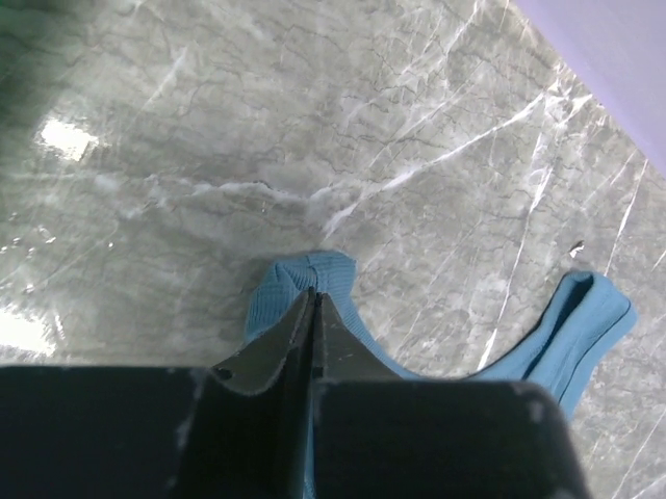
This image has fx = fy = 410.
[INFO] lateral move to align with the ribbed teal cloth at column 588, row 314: right 7.3 inches
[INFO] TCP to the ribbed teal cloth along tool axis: 2.7 inches
